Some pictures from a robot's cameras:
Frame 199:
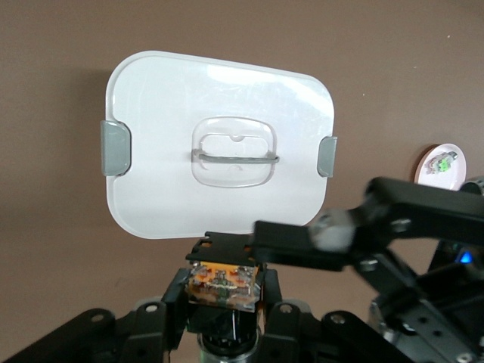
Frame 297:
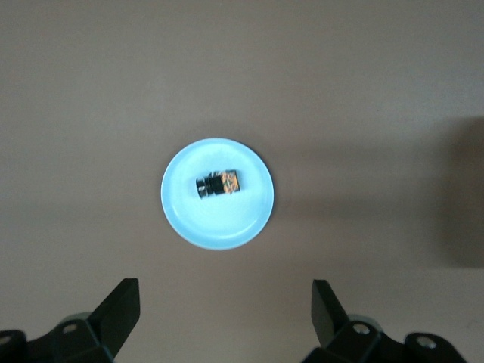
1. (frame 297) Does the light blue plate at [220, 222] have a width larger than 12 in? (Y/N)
N
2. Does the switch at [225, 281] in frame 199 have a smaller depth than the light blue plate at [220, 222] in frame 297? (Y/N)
Y
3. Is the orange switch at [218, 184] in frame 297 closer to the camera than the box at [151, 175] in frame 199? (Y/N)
N
